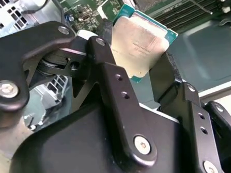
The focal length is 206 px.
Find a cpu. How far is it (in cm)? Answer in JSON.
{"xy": [140, 48], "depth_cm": 14.7}
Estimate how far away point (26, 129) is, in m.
0.065
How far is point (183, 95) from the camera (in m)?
0.110
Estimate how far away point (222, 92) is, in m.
0.222
